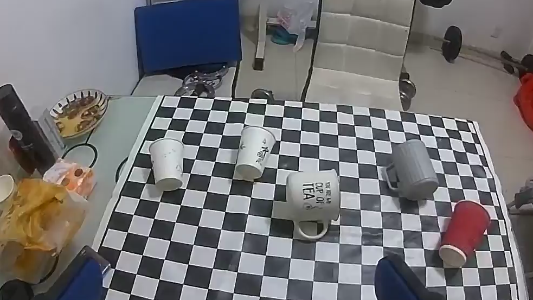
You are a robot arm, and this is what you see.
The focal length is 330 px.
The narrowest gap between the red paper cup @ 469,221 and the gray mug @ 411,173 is 57 millimetres.
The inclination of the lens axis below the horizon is 49 degrees.
